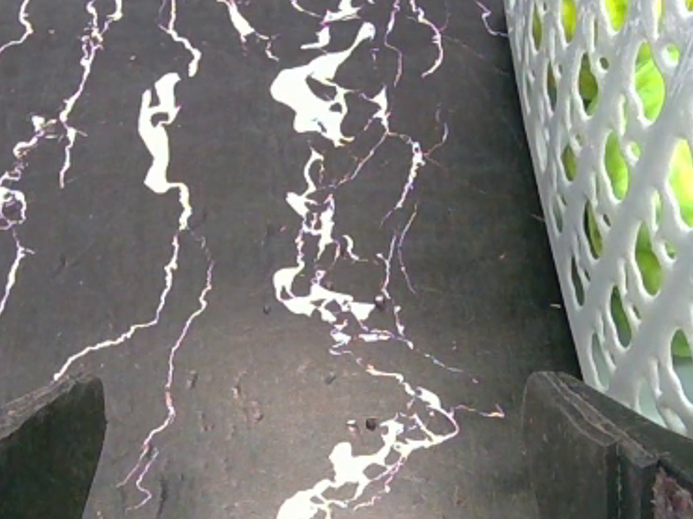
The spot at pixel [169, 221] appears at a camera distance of 23.2 cm.
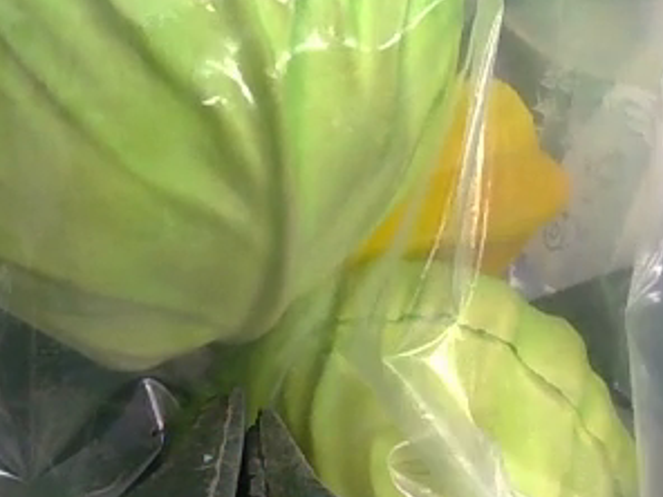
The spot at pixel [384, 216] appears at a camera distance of 13.0 cm.
